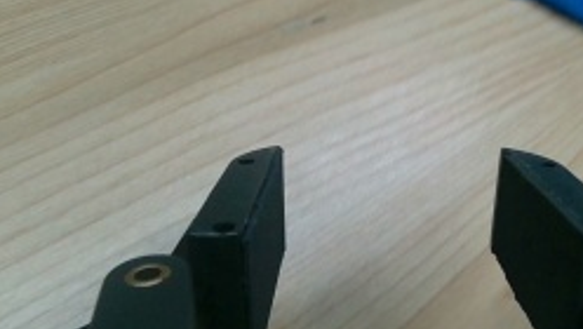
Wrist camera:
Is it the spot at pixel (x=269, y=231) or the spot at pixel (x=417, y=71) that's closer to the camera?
spot at pixel (x=269, y=231)
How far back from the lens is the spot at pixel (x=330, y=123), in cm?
15.8
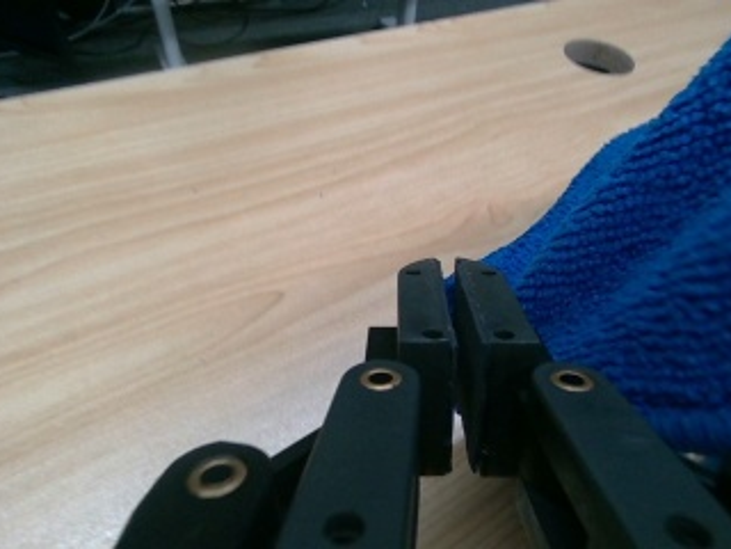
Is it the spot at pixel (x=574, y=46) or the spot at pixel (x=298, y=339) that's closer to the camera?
spot at pixel (x=298, y=339)
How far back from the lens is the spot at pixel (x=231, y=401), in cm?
16.4
